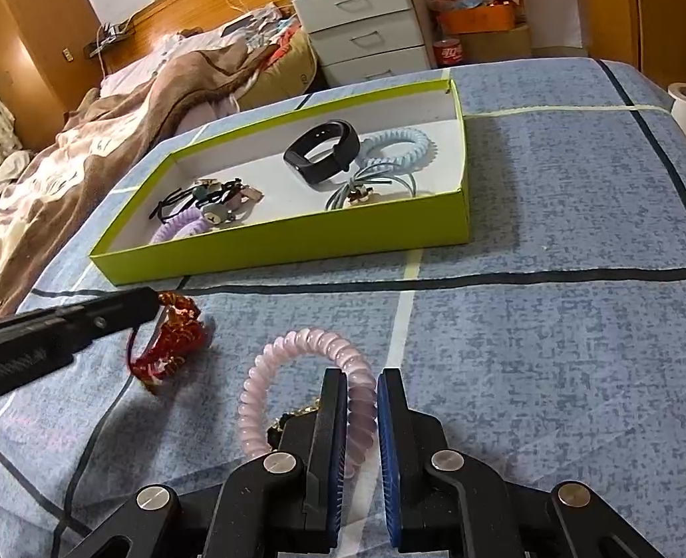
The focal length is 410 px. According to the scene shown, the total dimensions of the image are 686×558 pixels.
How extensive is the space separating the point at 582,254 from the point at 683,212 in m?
0.072

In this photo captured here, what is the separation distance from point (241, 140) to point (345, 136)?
0.415 feet

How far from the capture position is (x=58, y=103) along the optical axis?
1750 mm

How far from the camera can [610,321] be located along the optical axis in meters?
0.142

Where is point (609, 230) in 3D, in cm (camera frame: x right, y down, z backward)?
(13.2, -2.5, -17.2)

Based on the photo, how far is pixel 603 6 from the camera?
32.25 inches

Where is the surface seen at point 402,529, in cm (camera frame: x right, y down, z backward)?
(1.0, 4.3, -6.0)

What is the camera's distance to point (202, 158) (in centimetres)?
37.1

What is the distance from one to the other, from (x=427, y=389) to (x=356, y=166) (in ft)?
0.585

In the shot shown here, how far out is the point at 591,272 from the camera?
16.1 cm

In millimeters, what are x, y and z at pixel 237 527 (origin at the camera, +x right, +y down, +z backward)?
(-17, 40, -56)

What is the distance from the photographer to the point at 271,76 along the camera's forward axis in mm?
1140

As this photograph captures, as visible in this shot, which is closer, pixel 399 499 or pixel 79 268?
pixel 399 499

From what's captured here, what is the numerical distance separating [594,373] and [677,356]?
3.8 centimetres

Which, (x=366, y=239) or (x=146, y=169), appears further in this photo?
(x=146, y=169)

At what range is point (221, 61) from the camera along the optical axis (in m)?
1.222

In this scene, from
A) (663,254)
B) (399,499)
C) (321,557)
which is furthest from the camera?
(663,254)

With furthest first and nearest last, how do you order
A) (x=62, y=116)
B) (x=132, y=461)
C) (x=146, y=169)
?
(x=62, y=116)
(x=146, y=169)
(x=132, y=461)

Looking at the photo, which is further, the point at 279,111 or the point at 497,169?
the point at 279,111

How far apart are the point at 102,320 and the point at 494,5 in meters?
1.592

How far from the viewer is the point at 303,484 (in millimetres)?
72

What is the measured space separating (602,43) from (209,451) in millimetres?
1462

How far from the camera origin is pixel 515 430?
13.1 centimetres
